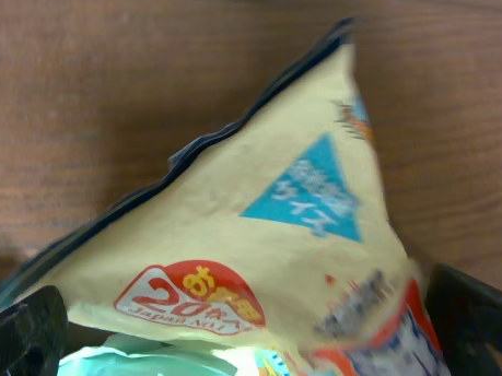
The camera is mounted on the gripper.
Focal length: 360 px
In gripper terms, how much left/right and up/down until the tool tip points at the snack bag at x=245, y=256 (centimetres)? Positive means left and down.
(-0.3, -1.5)
